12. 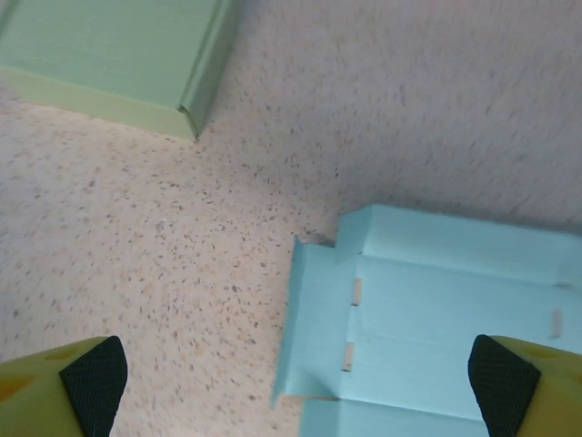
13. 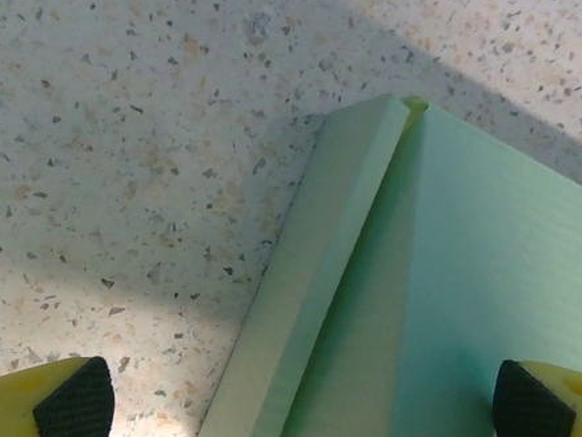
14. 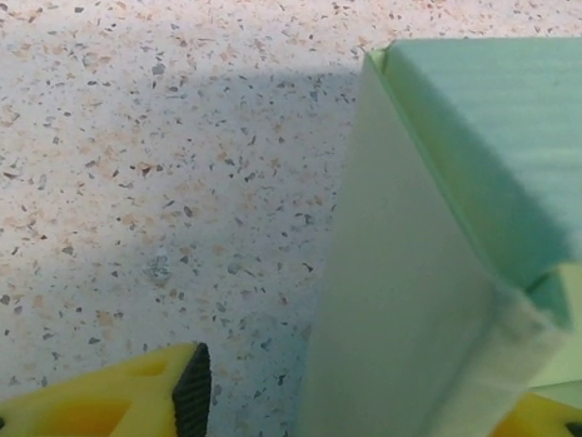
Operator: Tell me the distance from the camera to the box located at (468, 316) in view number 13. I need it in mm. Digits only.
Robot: 101
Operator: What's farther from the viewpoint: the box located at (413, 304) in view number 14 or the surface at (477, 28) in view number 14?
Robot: surface at (477, 28) in view number 14
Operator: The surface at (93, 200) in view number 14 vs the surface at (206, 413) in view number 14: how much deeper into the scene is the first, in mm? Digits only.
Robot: 48
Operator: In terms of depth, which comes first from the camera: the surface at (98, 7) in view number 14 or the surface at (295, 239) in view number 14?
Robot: surface at (295, 239) in view number 14
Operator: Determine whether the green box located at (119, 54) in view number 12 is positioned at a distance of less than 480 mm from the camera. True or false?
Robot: true
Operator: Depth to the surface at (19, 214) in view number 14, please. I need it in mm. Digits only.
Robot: 136
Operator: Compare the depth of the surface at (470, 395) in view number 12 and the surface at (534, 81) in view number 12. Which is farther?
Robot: surface at (534, 81) in view number 12
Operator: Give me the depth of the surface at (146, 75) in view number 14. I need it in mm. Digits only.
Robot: 161
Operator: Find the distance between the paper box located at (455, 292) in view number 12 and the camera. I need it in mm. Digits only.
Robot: 258
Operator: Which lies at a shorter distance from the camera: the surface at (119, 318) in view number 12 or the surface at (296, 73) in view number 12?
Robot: surface at (119, 318) in view number 12
